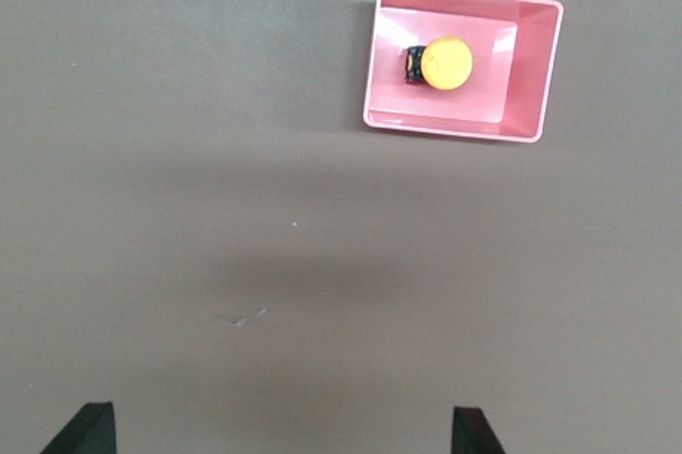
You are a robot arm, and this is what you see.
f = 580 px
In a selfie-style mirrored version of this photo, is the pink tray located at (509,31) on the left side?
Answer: yes
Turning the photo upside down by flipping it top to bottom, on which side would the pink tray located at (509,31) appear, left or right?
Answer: right
